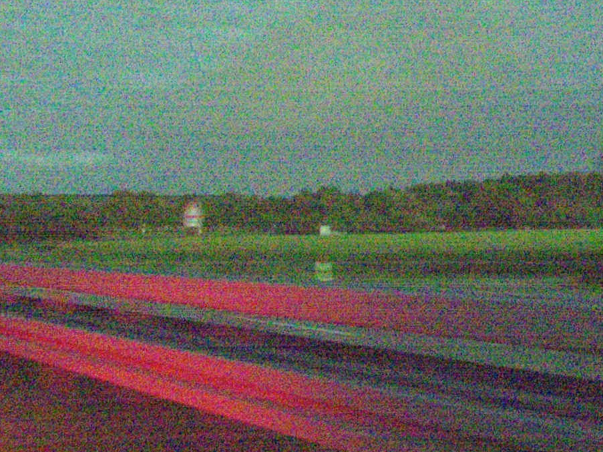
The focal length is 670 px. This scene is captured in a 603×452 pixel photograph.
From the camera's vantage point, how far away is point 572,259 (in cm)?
2790

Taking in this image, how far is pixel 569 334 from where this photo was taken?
12.4 metres

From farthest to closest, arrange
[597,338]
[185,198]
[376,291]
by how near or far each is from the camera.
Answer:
1. [185,198]
2. [376,291]
3. [597,338]

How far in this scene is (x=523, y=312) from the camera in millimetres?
15686

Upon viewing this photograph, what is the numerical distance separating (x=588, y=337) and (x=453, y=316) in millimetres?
4563

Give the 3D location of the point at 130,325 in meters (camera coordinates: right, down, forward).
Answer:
(-3.31, 1.89, 13.53)

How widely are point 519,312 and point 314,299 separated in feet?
22.2

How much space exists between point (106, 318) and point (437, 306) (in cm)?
848

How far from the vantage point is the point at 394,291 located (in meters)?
19.6

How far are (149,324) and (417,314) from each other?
21.5 ft

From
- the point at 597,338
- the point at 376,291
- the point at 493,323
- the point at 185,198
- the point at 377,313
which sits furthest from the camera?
the point at 185,198

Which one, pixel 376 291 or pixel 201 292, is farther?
pixel 201 292

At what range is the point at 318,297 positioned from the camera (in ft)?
69.0

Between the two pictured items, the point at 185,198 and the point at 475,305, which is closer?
the point at 475,305

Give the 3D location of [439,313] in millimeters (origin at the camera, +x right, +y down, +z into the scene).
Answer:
(3484, 2142, 16465)

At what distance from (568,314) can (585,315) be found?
41 cm

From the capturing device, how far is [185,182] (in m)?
26.5

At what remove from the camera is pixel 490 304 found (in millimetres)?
16861

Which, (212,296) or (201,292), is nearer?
(212,296)

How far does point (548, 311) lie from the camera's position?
1538 centimetres

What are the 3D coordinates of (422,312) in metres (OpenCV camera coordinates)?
(3.22, 2.21, 17.36)

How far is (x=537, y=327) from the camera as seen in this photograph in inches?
537

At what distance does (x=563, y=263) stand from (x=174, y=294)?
16.2m
